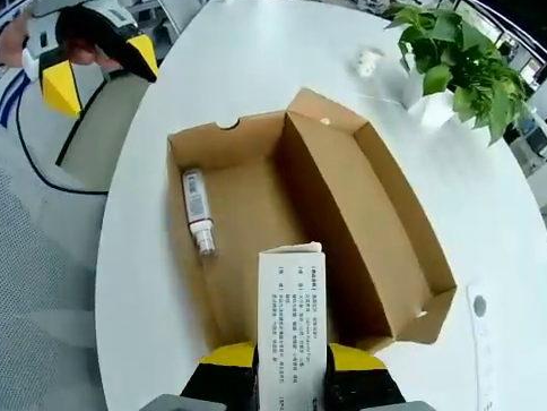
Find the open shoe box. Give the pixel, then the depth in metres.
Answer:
(312, 223), 0.295 metres

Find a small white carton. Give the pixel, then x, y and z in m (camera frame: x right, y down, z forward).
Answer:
[292,359], at (0.006, 0.058, 0.077)

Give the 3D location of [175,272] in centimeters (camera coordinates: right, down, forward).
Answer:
(-12.2, 7.9, 27.0)

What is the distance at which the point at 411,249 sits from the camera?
0.958 feet

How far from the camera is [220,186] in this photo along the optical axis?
32.9 cm

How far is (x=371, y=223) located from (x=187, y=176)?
0.236 metres

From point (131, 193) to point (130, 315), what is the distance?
0.176 m

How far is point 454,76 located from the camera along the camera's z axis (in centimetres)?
31.0

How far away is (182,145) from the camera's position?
0.274 meters

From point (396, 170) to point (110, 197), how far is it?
17.31 inches

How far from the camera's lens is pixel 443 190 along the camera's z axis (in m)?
0.384

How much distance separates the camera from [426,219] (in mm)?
287

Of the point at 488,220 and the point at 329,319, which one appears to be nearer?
the point at 329,319

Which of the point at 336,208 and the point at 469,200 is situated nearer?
the point at 336,208

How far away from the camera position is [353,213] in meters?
0.240

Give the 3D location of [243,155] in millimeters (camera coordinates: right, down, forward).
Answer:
(-43, -71, 334)

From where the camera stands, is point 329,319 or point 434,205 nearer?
point 329,319

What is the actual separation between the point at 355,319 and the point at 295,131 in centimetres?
22.9

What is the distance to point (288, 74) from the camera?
1.647 ft
